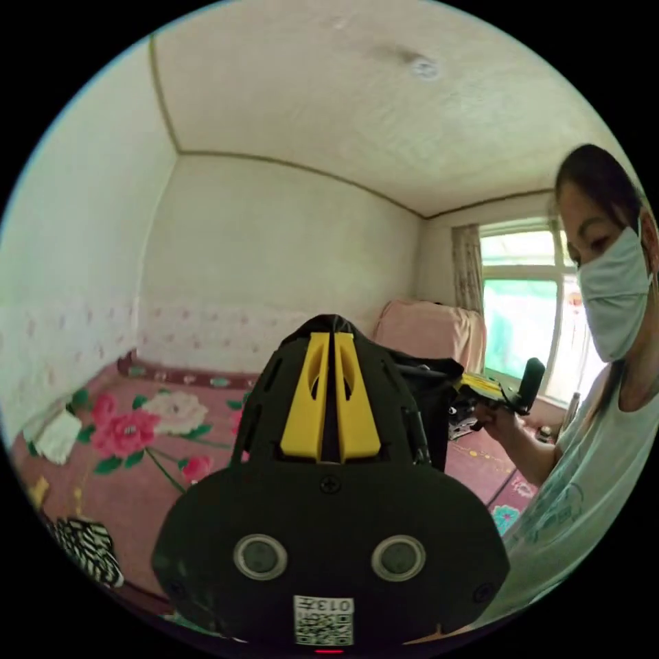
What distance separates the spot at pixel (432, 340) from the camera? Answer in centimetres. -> around 174.1 cm
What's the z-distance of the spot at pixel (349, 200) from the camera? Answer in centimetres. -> around 184.8 cm
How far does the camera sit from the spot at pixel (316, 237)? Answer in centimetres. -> around 178.7 cm
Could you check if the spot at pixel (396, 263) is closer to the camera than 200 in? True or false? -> true
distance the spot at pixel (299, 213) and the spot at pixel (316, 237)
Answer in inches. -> around 11.9 in
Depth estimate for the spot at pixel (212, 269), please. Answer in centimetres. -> around 145.7 cm
